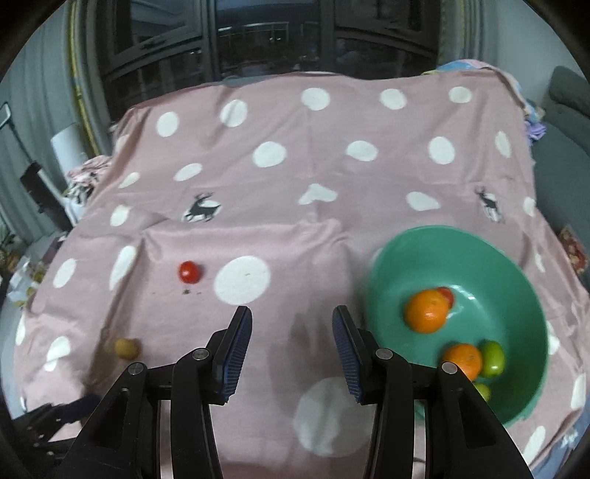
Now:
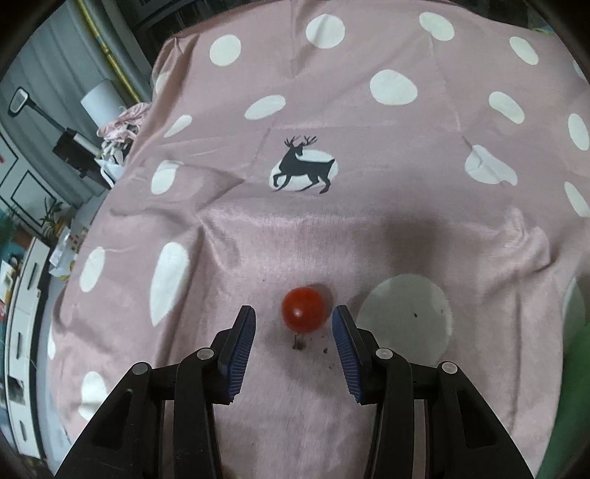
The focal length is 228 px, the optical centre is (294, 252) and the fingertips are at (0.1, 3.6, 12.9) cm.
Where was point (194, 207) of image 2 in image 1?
[140, 229]
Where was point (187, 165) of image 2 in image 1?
[136, 208]
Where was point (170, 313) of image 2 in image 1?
[120, 282]
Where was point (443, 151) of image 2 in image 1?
[288, 192]
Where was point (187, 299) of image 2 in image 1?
[132, 275]
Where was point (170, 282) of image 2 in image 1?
[124, 266]
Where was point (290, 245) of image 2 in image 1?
[187, 245]
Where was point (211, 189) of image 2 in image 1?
[150, 221]
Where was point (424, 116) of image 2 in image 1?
[285, 172]
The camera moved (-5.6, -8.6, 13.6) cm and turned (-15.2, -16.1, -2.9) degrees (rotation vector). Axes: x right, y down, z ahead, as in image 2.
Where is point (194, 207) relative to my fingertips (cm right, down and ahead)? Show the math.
Match in image 1: (140, 229)
Lens distortion: too large to triangulate
Depth ≈ 19.2 cm
Right of the camera ≈ -9.1 cm
Down from the camera ≈ -4.1 cm
Offset = (right, down, depth) − fingertips = (-9.1, -4.1, 19.2) − (0.1, 3.6, 12.9) = (-9.2, -7.7, 6.3) cm
Between the fingers? no
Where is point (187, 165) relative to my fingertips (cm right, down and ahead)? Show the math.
Match in image 1: (136, 208)
Lens distortion: too large to triangulate
Depth ≈ 24.6 cm
Right of the camera ≈ -13.2 cm
Down from the camera ≈ -10.9 cm
Offset = (right, down, depth) − fingertips = (-13.2, -10.9, 24.6) − (0.1, 3.6, 12.9) = (-13.3, -14.5, 11.7) cm
Between the fingers? no
